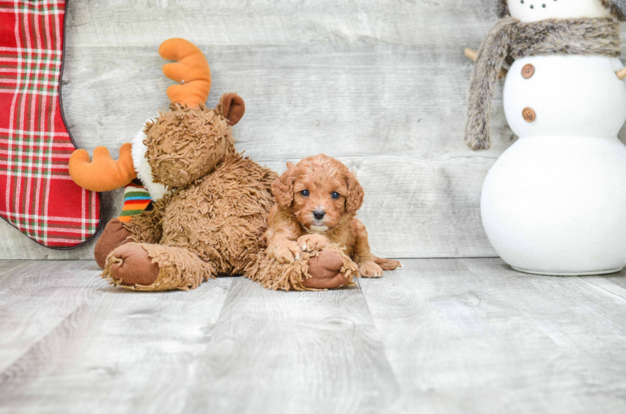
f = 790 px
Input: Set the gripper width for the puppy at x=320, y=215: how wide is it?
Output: 13.4 cm
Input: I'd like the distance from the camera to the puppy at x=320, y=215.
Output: 92.6 cm
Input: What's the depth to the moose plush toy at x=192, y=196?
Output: 99.8 cm
